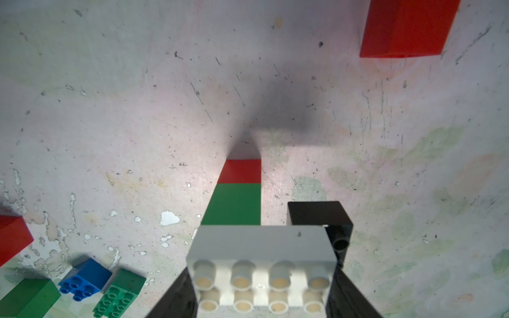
> Suppose the white oblong brick located at (261, 264) and the red brick located at (241, 170) were shifted, keeping their distances from the camera, so it looked straight through both. Which would be in front, the white oblong brick located at (261, 264) or the red brick located at (241, 170)?
A: the red brick
B: the white oblong brick
B: the white oblong brick
> If y grows downward from the top of the photo, does the red brick located at (241, 170) have a bigger y than the white oblong brick located at (261, 264)?
A: no
B: yes
A: no
